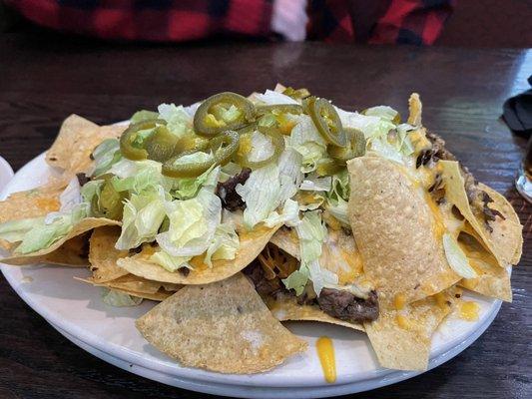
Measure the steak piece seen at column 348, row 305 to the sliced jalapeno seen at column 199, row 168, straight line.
I'd say 9.9cm.
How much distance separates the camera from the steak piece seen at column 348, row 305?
Around 40.0cm.
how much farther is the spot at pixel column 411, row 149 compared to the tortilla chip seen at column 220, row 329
6.6cm, approximately.
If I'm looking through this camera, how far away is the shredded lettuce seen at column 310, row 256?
The camera is 40.8cm from the shredded lettuce seen at column 310, row 256.
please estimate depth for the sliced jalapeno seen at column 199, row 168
Looks like 42.7cm.
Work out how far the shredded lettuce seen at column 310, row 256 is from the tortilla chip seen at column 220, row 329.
Just about 5.4cm.
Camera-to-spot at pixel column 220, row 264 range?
The camera is 40.1cm from the spot at pixel column 220, row 264.
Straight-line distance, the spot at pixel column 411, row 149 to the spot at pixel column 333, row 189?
Straight line: 5.3cm.
